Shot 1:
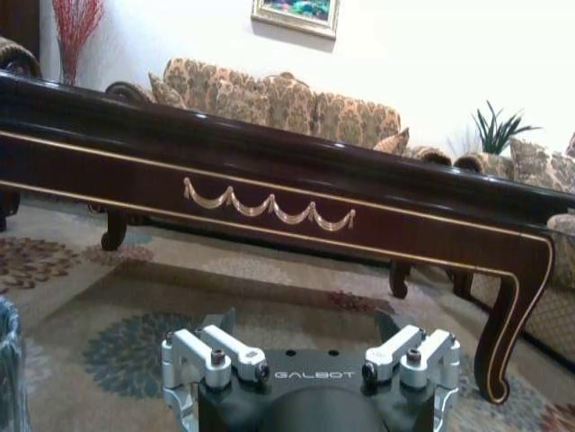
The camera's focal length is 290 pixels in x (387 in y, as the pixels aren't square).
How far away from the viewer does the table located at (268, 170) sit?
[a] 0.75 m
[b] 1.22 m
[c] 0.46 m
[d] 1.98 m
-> [a] 0.75 m
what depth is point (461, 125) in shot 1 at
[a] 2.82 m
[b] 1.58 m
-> [a] 2.82 m
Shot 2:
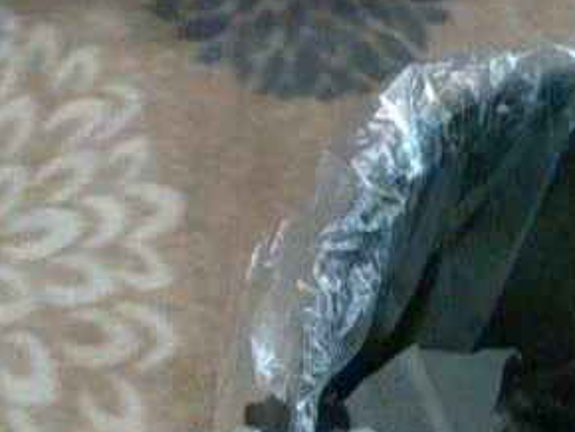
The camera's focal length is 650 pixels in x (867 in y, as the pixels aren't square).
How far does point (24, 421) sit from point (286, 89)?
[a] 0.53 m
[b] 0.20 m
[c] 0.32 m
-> [c] 0.32 m
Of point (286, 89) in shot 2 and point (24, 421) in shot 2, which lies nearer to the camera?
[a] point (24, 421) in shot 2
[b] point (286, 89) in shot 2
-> [a] point (24, 421) in shot 2
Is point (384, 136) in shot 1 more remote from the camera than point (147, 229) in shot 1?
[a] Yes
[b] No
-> [a] Yes
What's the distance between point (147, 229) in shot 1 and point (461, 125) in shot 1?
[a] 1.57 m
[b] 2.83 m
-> [b] 2.83 m
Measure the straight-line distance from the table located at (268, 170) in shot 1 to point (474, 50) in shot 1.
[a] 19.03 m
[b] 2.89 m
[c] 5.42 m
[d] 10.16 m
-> [b] 2.89 m
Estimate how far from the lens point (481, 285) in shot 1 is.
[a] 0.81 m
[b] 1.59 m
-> [b] 1.59 m
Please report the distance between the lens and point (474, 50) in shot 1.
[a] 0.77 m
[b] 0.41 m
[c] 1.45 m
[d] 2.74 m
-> [d] 2.74 m
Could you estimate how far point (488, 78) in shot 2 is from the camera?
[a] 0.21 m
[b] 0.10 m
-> [a] 0.21 m
